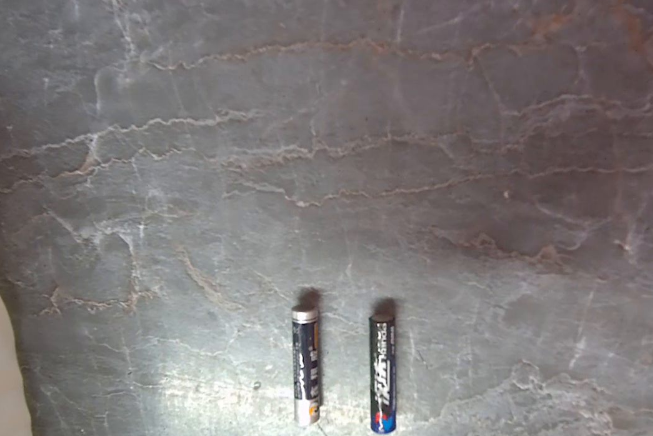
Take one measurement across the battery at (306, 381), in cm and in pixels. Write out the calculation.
Actual span ≈ 4.3 cm
Endpoints: (305, 307), (308, 425)
Span in the image = √((308 - 305)² + (425 - 307)²) = 118 px
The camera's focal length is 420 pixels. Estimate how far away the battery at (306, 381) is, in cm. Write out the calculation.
Distance from the camera = focal length · actual span / span in the image = 420 · 4.3 / 118 = 15.3 cm
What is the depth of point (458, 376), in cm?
16.4
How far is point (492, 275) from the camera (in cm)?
15.5
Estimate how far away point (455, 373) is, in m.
0.164
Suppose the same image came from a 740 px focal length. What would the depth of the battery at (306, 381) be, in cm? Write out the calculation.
Distance from the camera = focal length · actual span / span in the image = 740 · 4.3 / 118 = 27.0 cm
